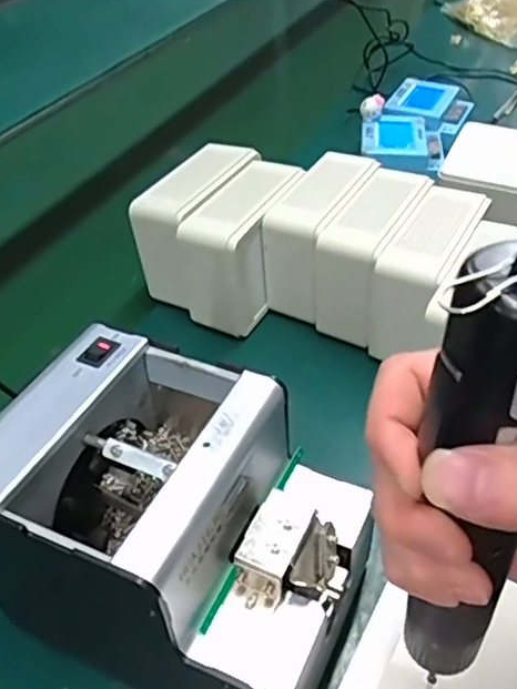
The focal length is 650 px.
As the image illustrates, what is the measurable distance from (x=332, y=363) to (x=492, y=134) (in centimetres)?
39.0

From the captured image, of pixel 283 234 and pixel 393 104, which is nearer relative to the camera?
pixel 283 234

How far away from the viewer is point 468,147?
759 millimetres

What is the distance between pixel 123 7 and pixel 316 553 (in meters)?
1.444

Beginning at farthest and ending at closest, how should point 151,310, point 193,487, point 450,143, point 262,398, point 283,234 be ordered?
1. point 450,143
2. point 151,310
3. point 283,234
4. point 262,398
5. point 193,487

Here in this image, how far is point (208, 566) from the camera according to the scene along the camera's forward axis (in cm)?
31.9

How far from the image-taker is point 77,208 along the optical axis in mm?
1378

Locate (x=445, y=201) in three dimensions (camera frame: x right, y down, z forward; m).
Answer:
(0.159, -0.121, 0.546)

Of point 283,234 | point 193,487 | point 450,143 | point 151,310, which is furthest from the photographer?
point 450,143

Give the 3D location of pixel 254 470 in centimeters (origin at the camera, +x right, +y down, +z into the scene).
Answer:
(-0.2, 7.1, 36.3)

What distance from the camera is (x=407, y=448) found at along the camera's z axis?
0.204 metres

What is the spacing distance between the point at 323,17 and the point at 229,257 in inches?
50.32

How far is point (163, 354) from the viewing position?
1.188 ft

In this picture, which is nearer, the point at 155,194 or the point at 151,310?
the point at 155,194

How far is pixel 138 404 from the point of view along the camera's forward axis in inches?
14.89

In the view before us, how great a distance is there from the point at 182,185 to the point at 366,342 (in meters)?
0.208

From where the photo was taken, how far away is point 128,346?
0.360 metres

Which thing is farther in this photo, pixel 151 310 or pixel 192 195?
pixel 151 310

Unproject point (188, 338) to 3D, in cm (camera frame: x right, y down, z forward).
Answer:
(-6.3, -0.5, 59.1)

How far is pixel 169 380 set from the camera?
369 mm

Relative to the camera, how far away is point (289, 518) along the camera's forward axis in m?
0.324

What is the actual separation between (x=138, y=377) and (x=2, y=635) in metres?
0.176

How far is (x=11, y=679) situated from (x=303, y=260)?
35.5 cm
